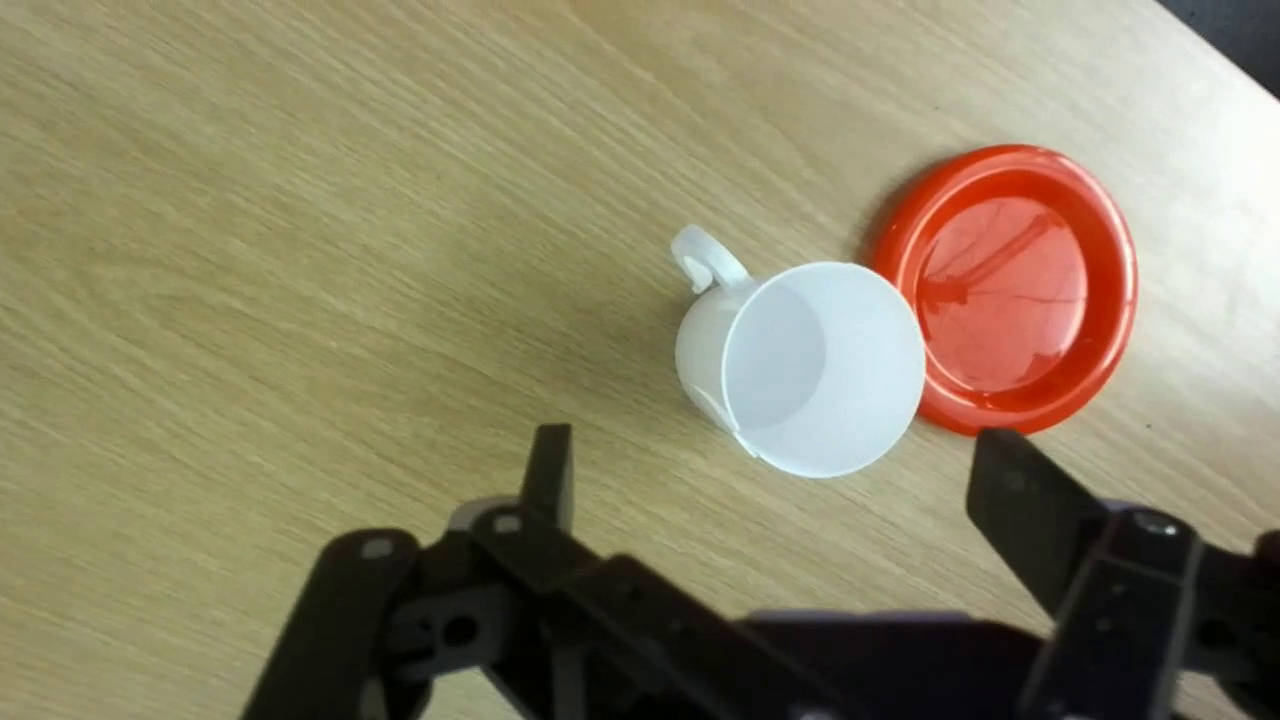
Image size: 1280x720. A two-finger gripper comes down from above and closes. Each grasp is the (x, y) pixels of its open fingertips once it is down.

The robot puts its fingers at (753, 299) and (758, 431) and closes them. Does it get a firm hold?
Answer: No

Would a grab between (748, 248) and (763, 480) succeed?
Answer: Yes

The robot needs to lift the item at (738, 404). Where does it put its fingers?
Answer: [[735, 473], [800, 236]]

